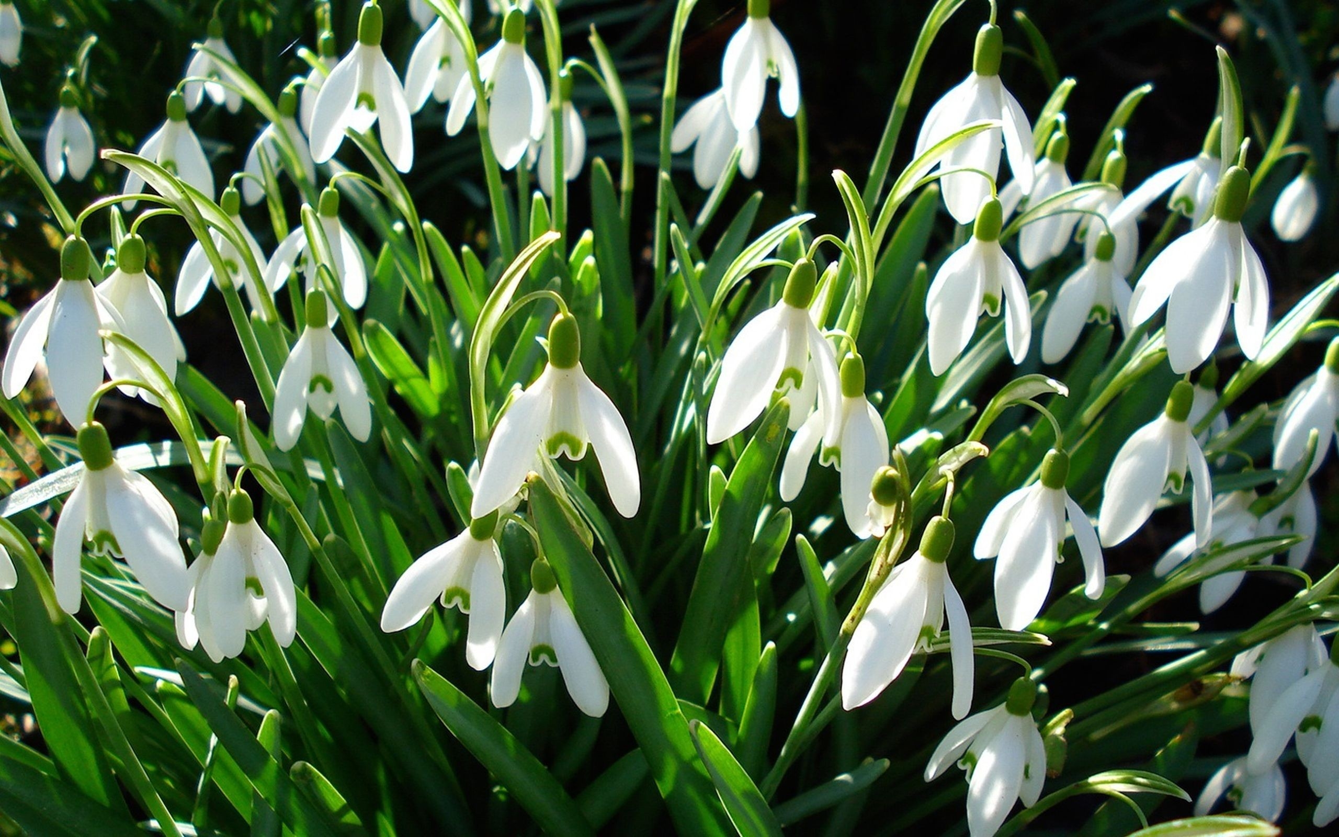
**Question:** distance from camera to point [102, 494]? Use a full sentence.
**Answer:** The estimated depth of point [102, 494] from the camera is 20 centimetres.

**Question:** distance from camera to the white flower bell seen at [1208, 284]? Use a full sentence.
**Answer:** The estimated depth of the white flower bell seen at [1208, 284] from the camera is 22 centimetres.

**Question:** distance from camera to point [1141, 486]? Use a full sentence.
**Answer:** The estimated depth of point [1141, 486] from the camera is 23 centimetres.

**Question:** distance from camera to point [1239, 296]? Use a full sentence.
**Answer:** The estimated depth of point [1239, 296] from the camera is 22 centimetres.

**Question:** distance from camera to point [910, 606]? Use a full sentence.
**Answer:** The estimated depth of point [910, 606] from the camera is 20 centimetres.

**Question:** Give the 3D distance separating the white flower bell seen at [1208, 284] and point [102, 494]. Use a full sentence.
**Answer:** Measured in 3D, the distance from the white flower bell seen at [1208, 284] to point [102, 494] is 15 centimetres.

